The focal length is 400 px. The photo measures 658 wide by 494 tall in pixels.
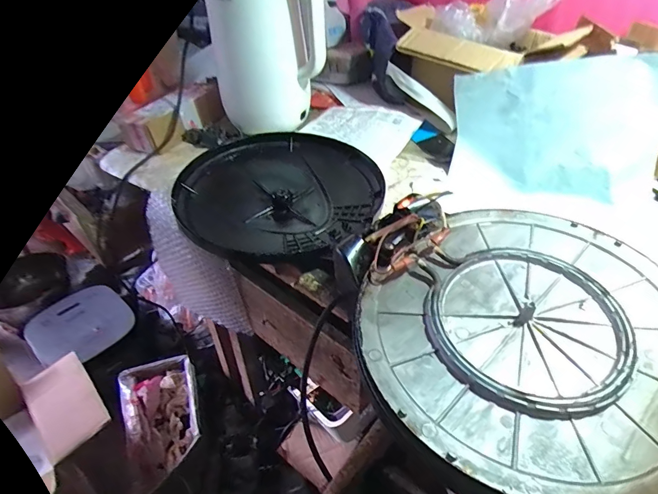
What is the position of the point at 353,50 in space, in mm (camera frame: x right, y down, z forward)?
(53, -427, 871)

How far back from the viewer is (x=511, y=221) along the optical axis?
0.42m

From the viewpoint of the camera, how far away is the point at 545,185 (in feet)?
1.80

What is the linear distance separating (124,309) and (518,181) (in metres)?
1.03

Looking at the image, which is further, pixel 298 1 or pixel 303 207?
pixel 298 1

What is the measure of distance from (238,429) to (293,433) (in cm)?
18.1

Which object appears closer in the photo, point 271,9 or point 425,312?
point 425,312

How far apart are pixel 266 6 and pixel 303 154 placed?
0.21m

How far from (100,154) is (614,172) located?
767 millimetres

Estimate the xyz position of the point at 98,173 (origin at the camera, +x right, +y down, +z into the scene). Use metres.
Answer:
(-0.405, -0.128, 0.702)

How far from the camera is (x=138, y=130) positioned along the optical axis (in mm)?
649

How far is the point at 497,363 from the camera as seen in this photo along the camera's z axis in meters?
0.31

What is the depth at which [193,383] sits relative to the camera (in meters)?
1.03

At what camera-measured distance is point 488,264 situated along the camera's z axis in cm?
38.1

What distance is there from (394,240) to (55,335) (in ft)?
3.40

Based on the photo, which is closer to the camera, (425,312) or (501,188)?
(425,312)

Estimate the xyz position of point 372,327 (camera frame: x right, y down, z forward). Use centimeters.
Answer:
(3.8, 6.9, 34.3)

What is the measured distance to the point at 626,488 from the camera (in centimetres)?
25.1

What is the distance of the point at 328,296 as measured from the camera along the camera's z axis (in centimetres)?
45.4

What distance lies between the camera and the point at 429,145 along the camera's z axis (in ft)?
2.30

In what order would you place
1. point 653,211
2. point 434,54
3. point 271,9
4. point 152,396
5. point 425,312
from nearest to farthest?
1. point 425,312
2. point 653,211
3. point 271,9
4. point 434,54
5. point 152,396

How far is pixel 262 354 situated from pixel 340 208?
53.4cm

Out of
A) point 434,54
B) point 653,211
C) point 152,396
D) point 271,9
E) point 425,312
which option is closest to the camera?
point 425,312
